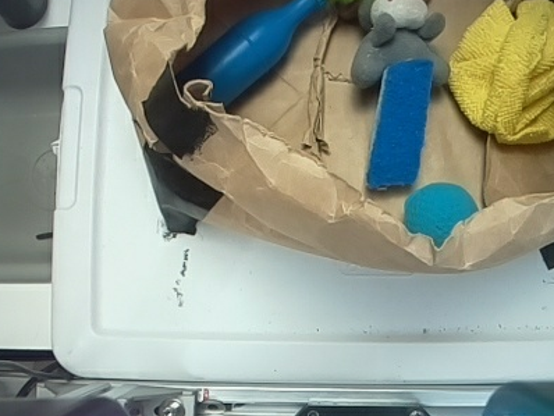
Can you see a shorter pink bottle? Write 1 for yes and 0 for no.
0

